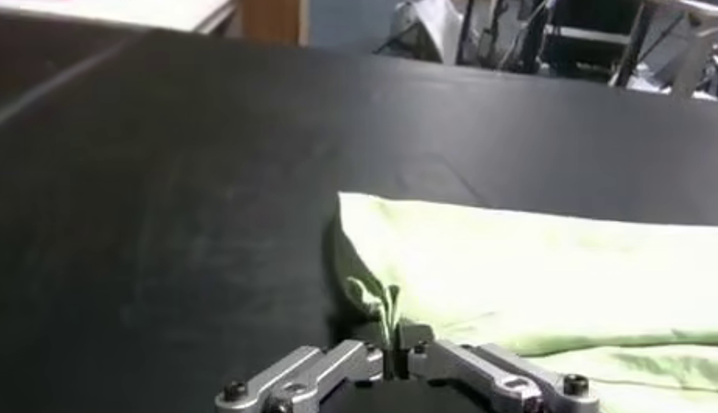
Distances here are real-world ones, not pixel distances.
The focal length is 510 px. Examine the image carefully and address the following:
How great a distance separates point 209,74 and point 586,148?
35.5 centimetres

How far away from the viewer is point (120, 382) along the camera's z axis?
0.194m

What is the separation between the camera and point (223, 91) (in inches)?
18.23

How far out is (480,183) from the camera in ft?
1.210

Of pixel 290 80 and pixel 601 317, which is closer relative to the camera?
pixel 601 317

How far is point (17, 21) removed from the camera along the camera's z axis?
573 millimetres

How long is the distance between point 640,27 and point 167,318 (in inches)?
99.91

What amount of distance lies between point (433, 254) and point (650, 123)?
0.370m

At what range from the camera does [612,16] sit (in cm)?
362.1

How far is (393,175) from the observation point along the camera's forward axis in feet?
1.190

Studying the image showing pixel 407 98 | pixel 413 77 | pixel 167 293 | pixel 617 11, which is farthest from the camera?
pixel 617 11

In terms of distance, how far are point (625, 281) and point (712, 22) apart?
1543 millimetres

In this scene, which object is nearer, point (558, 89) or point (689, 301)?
point (689, 301)

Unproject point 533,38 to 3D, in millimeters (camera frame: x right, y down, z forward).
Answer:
(734, -705, 2133)

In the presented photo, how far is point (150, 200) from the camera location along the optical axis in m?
0.301

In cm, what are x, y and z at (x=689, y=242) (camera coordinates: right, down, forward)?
(20.3, 2.2, 30.7)

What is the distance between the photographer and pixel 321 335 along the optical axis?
230mm

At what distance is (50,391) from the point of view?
7.37 inches

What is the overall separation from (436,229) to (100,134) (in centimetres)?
24.9

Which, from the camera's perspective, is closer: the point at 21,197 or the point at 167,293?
the point at 167,293

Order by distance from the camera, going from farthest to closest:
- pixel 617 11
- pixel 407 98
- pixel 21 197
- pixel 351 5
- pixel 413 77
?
1. pixel 351 5
2. pixel 617 11
3. pixel 413 77
4. pixel 407 98
5. pixel 21 197

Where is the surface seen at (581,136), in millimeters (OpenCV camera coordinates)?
(207, -65, 470)

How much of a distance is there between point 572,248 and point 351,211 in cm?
12.9
